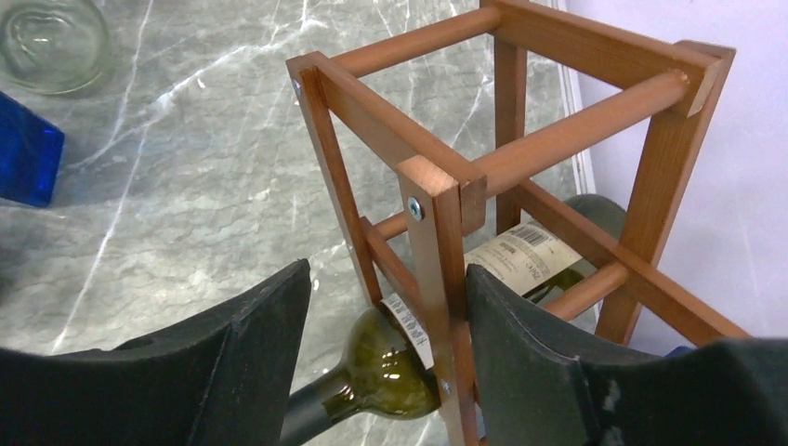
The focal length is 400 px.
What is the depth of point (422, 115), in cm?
36.9
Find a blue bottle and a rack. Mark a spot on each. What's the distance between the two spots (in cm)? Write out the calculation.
Blue bottle: at (31, 138), depth ≈ 25.8 cm
Rack: at (668, 76), depth ≈ 14.3 cm
Gap in the image plane ≈ 33.5 cm
Depth gap = 25.8 - 14.3 = 11.5 cm
Total distance = sqrt(gap in the image plane^2 + depth gap^2) = sqrt(33.5^2 + 11.5^2) = 35.4 cm
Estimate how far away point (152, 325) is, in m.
0.291
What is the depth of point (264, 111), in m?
0.333
